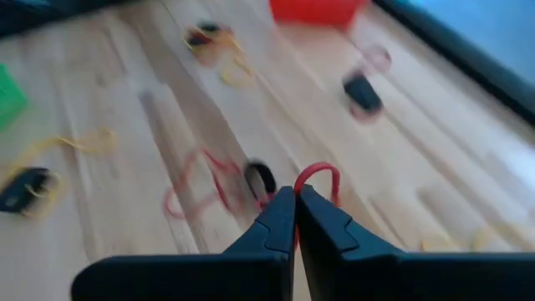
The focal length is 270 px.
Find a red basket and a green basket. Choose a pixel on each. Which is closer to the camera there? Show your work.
Red basket: pixel (333, 12), depth ~ 40.1 cm
Green basket: pixel (13, 101), depth ~ 33.7 cm
Compare the depths: 33.7 < 40.1
Closer to the camera: green basket
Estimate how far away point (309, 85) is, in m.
0.37
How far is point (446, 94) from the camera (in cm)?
35.7
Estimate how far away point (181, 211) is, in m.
0.28
